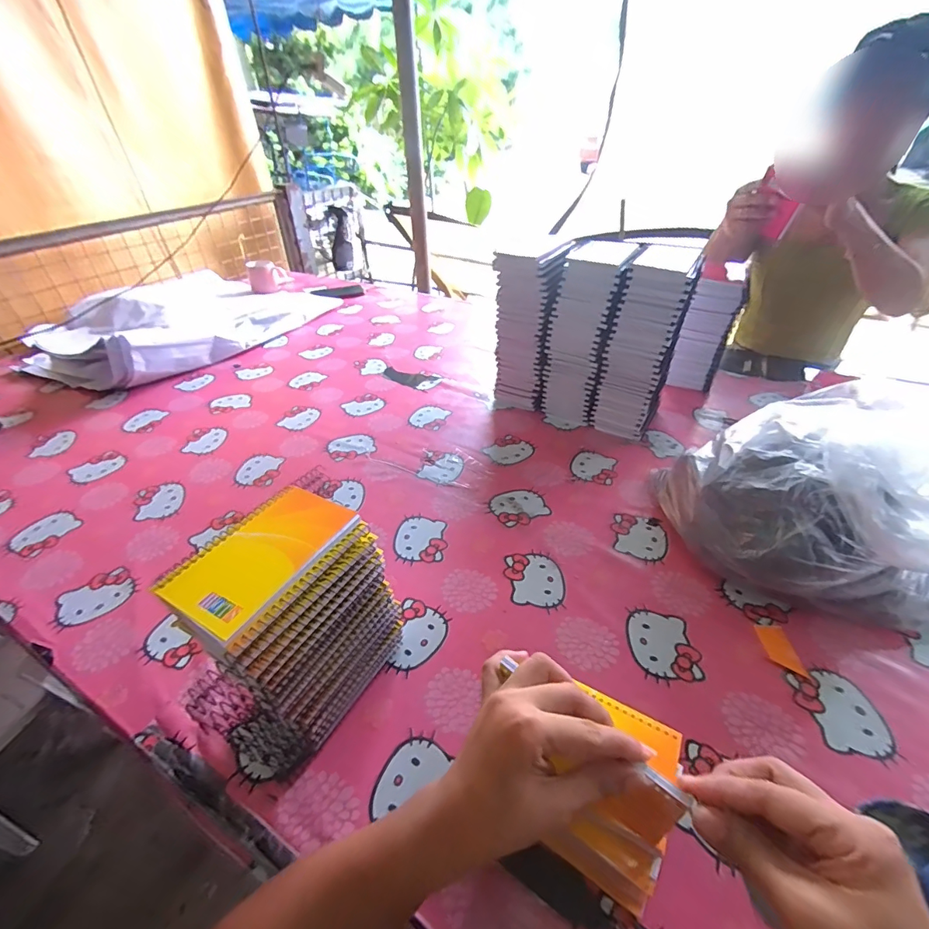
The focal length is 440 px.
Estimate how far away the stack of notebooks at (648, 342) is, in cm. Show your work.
Edge pixels: (673, 244), (614, 435)
Actual size ≈ 34.6 cm
Size in the image = √((673 − 614)² + (435 − 244)²) = 200 px
Distance from the camera = focal length × actual size / size in the image = 440 × 34.6 / 200 = 76.1 cm
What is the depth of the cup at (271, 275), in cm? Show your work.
Edge pixels: (247, 277), (291, 277)
Actual size ≈ 14.5 cm
Size in the image = 291 − 247 = 44 px
Distance from the camera = focal length × actual size / size in the image = 440 × 14.5 / 44 = 145.0 cm
